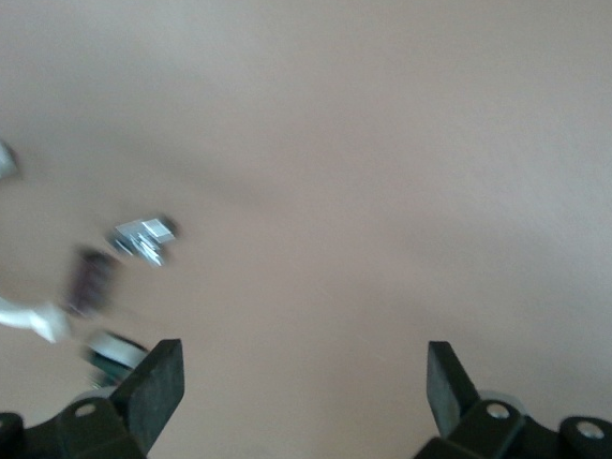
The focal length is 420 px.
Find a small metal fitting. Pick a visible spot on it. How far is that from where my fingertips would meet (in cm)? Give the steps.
Where the fingertips would meet: at (305, 364), depth ~ 16.4 cm
Small metal fitting: at (143, 240), depth ~ 39.4 cm
Ahead = object depth - fingertip depth = 39.4 - 16.4 = 23.0 cm
Right of the fingertips ~ -16.9 cm
Down from the fingertips ~ -3.0 cm
Straight-line distance = sqrt(ahead**2 + right**2 + down**2) = sqrt(23.0**2 + (-16.9)**2 + (-3.0)**2) = 28.7 cm
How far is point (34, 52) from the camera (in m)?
0.388
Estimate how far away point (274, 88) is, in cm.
38.4
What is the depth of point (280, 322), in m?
0.423
